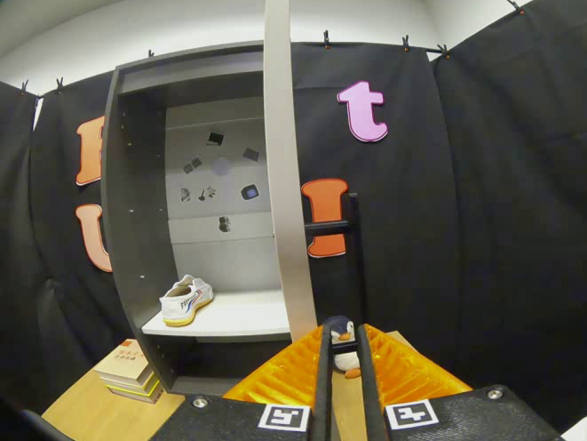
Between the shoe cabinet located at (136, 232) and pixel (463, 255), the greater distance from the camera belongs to pixel (463, 255).
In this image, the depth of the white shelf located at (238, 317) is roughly 0.601 m.
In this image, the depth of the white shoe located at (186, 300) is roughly 0.590 m.
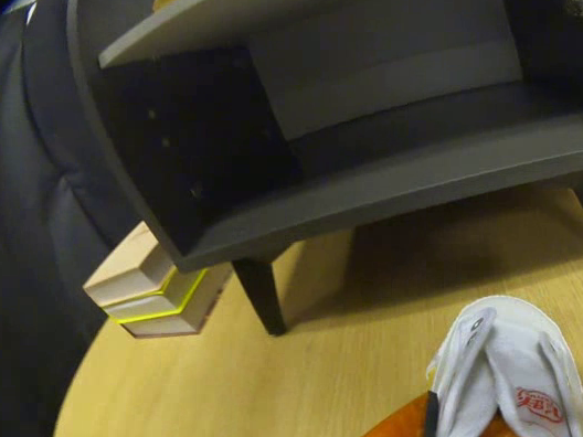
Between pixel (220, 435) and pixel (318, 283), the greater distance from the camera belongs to pixel (318, 283).
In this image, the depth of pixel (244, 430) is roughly 0.238 m.
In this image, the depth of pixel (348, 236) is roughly 0.410 m.
